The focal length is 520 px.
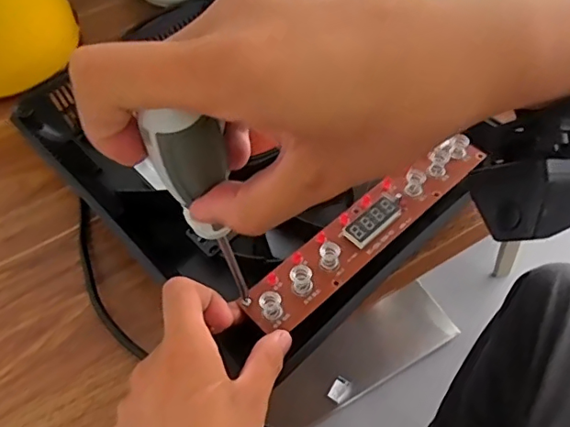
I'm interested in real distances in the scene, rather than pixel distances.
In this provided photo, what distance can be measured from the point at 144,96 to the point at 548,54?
0.413 ft

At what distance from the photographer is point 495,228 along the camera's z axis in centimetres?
19.6

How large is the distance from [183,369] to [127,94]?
0.139 metres

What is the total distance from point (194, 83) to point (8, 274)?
1.095 ft

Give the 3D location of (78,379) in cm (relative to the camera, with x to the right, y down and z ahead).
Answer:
(-14.2, 11.4, 35.8)

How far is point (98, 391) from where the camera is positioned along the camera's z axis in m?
0.355

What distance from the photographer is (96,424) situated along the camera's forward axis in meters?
0.343

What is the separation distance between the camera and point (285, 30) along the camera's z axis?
153 mm

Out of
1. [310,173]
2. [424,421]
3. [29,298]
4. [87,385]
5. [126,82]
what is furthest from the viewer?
[424,421]

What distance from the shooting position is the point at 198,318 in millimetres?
269

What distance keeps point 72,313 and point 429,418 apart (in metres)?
0.848

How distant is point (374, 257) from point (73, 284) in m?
0.235

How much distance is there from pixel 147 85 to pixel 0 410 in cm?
30.2

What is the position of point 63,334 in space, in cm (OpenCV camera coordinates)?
(-16.2, 8.9, 38.2)

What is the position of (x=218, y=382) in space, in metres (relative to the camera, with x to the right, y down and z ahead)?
(-0.031, 0.081, 0.247)

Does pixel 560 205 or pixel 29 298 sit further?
pixel 29 298

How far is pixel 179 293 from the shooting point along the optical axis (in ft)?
0.901

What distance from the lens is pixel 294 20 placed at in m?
0.155

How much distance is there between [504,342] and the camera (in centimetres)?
63.1

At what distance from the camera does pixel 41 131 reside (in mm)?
469

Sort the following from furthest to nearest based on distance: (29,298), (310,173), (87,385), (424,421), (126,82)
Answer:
(424,421) → (29,298) → (87,385) → (310,173) → (126,82)

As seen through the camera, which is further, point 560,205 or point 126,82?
point 560,205

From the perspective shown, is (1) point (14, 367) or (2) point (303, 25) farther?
(1) point (14, 367)
